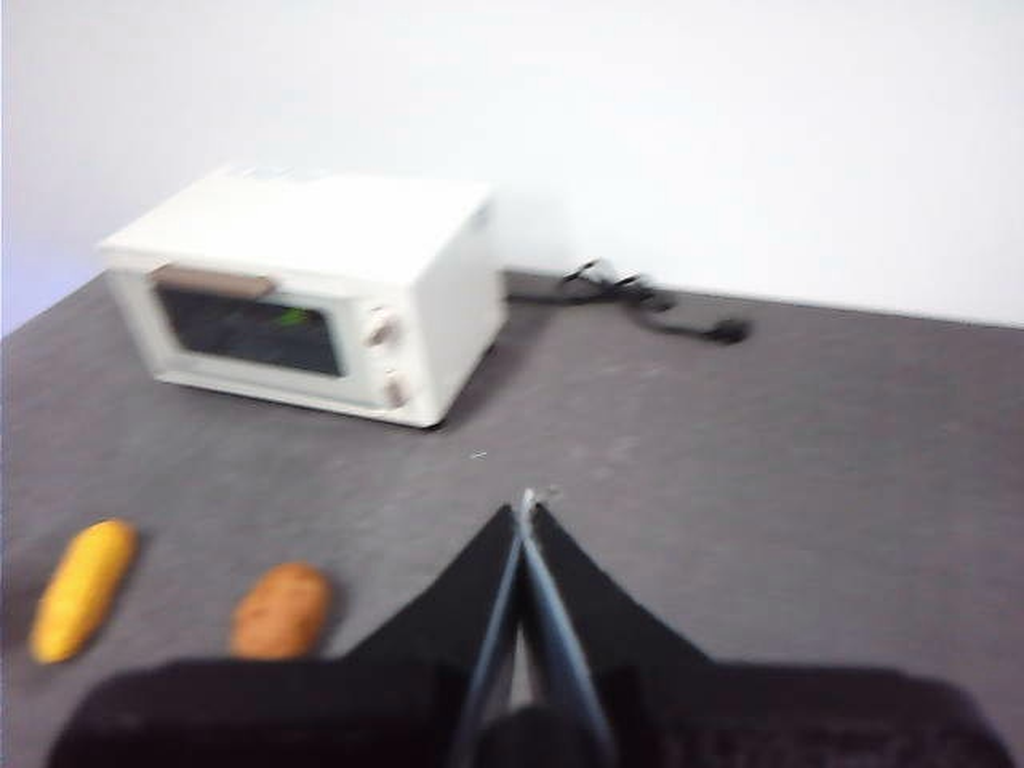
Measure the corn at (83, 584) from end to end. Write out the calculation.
Actual span ~ 13.0 cm
Endpoints: (45, 662), (116, 521)
Span in pixels = sqrt((116 - 45)**2 + (662 - 521)**2) = 158 px
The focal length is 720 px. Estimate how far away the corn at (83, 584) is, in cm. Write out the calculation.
Depth = focal length * actual span / span in pixels = 720 * 13.0 / 158 = 59.2 cm
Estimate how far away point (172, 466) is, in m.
0.772
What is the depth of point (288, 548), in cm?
67.7
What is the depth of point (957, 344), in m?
0.847
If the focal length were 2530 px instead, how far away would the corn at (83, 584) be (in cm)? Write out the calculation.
Depth = focal length * actual span / span in pixels = 2530 * 13.0 / 158 = 208.2 cm
